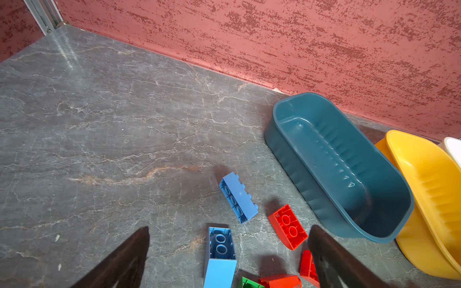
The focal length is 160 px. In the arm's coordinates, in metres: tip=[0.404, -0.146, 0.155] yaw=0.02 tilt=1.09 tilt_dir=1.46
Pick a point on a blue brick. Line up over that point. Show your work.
Blue brick: at (233, 188)
Going straight down, the gripper lands at: (200, 252)
Offset right in the picture ~ 0.035 m
Offset up in the picture ~ 0.070 m
Picture right, in the arm's axes = (cos(yaw), sin(yaw)) = (cos(0.02), sin(0.02)) = (1.000, 0.020)
Picture up, in the arm's axes = (-sin(yaw), cos(yaw)) = (-0.020, 1.000)
Move = offset right * picture right + offset up * picture up = 0.035 * (1.000, 0.020) + 0.070 * (-0.020, 1.000) = (0.034, 0.071) m
New position = tip + move = (0.404, -0.146) + (0.034, 0.071) = (0.438, -0.075) m
Length of the move = sqrt(0.034**2 + 0.071**2) = 0.079 m
Lined up to begin with (within 0.02 m)? 0.079 >= 0.02, so no
